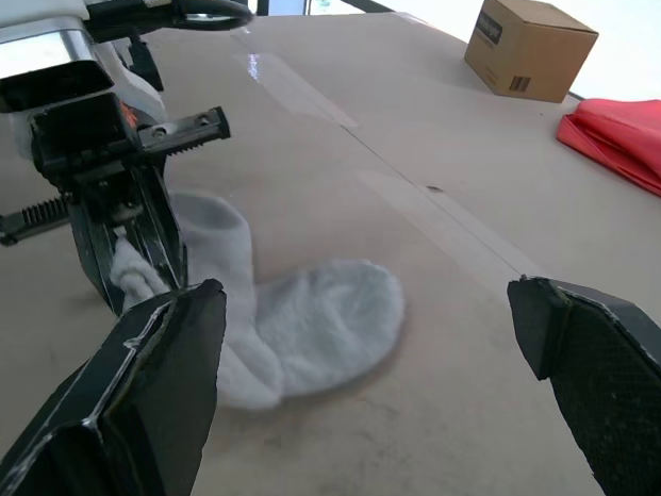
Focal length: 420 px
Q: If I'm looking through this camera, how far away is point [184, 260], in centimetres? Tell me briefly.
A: The depth at point [184, 260] is 21.3 cm.
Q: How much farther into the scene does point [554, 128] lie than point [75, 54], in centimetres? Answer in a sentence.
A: Point [554, 128] is farther from the camera than point [75, 54] by 38.0 cm.
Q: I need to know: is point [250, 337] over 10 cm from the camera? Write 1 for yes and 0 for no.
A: 1
